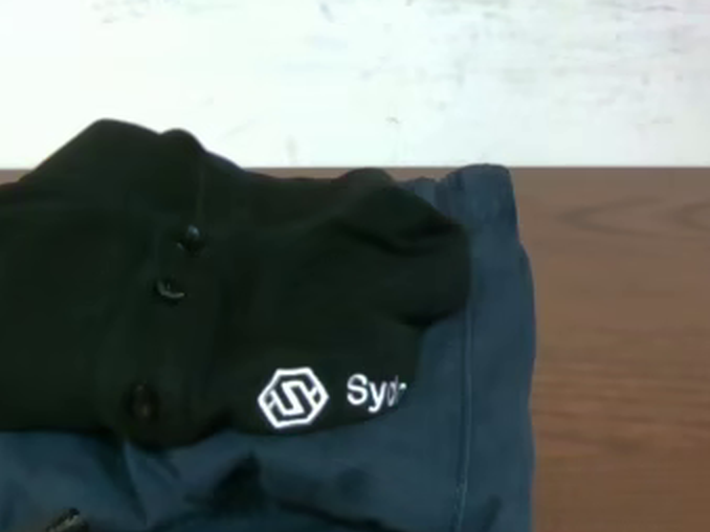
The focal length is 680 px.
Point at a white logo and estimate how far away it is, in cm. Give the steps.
Position in the image: (292, 401)
Edge pixels: (266, 418), (317, 377)
Apparent span = sqrt((317 - 266)^2 + (418 - 377)^2) = 65 px
Real span ≈ 2.2 cm
Depth = focal length * real span / apparent span = 680 * 2.2 / 65 = 23.0 cm
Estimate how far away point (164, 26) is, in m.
0.537
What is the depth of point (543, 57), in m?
0.568
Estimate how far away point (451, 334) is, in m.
0.297
